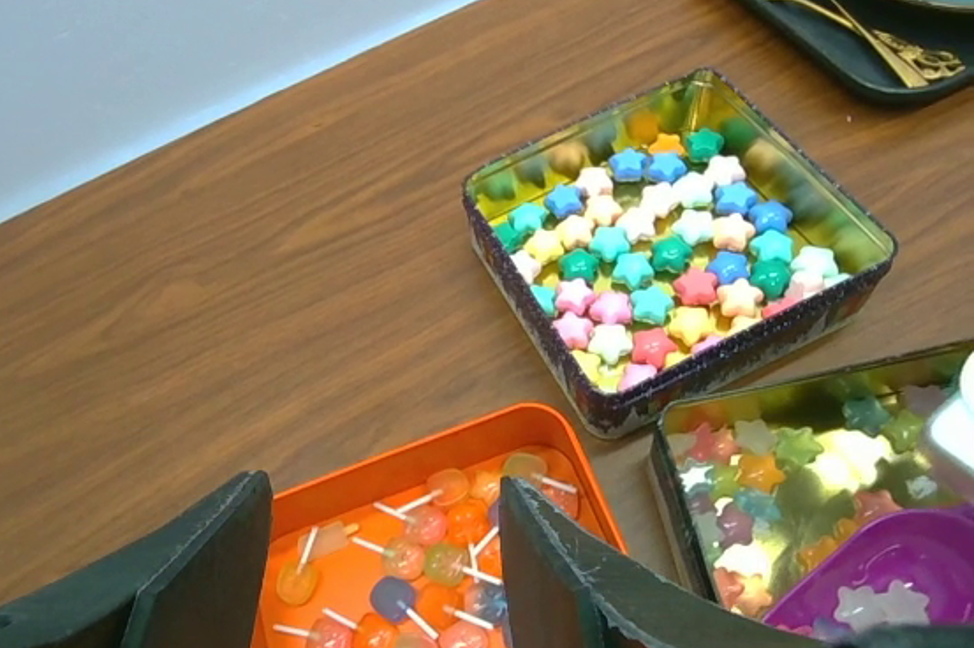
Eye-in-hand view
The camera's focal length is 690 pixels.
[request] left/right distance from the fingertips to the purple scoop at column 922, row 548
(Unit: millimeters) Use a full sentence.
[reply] The horizontal offset in the image from the tool tip to the purple scoop at column 922, row 548 is 215 millimeters right.
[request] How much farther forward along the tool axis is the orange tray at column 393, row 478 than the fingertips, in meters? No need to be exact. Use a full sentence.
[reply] Projected onto the approach axis, the distance from the fingertips to the orange tray at column 393, row 478 comes to 0.12 meters.
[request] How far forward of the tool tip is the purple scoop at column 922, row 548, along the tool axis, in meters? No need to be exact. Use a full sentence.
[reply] Measured along the approach axis, the fingertips are short of the purple scoop at column 922, row 548 by 0.05 meters.
